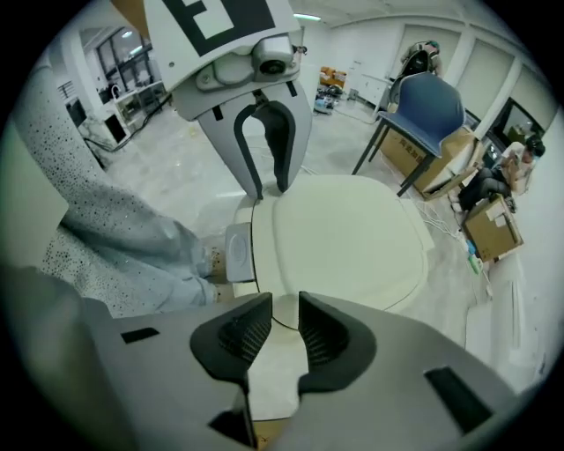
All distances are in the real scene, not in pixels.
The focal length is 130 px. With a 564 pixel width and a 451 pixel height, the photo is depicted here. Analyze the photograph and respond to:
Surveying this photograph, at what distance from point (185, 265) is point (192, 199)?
473mm

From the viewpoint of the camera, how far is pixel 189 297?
32.5 cm

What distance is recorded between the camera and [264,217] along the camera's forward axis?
0.155m

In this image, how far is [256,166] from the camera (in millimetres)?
833

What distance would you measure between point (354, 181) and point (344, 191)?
0.031 m

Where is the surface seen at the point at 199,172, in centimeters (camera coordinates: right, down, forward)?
(-59.2, -38.6, 78.9)

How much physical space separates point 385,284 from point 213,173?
3.212 ft

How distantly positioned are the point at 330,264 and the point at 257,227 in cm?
9.0

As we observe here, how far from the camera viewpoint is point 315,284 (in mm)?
129

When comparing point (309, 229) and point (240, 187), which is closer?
point (309, 229)

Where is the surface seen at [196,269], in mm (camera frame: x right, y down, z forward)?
(-318, 145, 412)

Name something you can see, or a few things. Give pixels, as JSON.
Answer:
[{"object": "blue chair", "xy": [432, 110]}]

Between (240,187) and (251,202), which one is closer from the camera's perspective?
(251,202)

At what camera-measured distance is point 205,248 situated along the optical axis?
507mm

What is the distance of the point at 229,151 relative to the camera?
0.105 meters

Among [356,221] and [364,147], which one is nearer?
[356,221]

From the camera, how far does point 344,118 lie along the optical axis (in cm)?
146.1

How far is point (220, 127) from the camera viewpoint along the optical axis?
0.089 m
